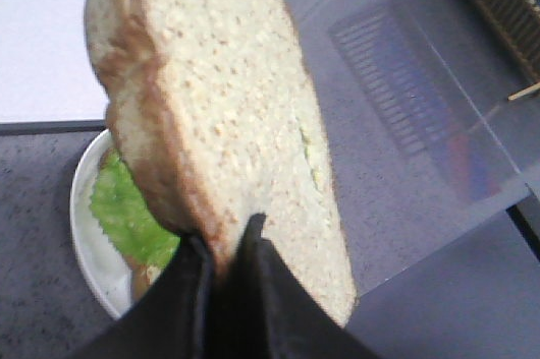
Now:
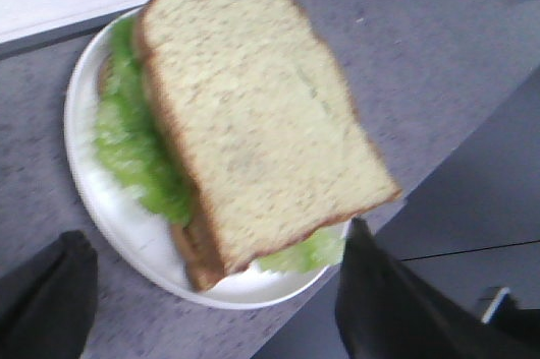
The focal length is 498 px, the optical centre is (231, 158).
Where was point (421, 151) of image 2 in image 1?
[357, 273]
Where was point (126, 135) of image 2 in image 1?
[115, 197]
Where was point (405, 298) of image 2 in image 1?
on the gripper
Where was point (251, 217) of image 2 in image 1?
hidden
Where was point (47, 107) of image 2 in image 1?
[59, 174]
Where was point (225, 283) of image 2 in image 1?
hidden
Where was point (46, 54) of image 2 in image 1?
[66, 140]
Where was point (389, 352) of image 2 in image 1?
on the gripper
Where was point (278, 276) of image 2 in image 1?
hidden
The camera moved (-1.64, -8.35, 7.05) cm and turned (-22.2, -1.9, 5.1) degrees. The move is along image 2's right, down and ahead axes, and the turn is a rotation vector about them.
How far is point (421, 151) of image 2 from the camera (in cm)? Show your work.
In image 1: (357, 273)
Lens distortion: small
Without the rotation = (357, 273) rotated by (22.2, 1.9, -5.1) degrees = (375, 65)
Shift in y = 65 - 151 = -86 px
Pixels from centre = 65 - 158 = -93 px
Depth = (focal length × move down - pixels from centre × move ahead) / shift = (498 × (-8.35) - (-93) × 7.05) / (-86) = (-4158.3 - (-655.65)) / (-86) = -3502.65 / (-86) = 40.7 cm
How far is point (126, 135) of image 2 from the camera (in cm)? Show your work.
In image 1: (115, 197)
Lens distortion: small
Without the rotation = (115, 197) rotated by (22.2, 1.9, -5.1) degrees = (123, 10)
Shift in y = 10 - 135 = -125 px
Pixels from centre = 10 - 158 = -148 px
Depth = (focal length × move down - pixels from centre × move ahead) / shift = (498 × (-8.35) - (-148) × 7.05) / (-125) = (-4158.3 - (-1043.4)) / (-125) = -3114.9 / (-125) = 24.9 cm
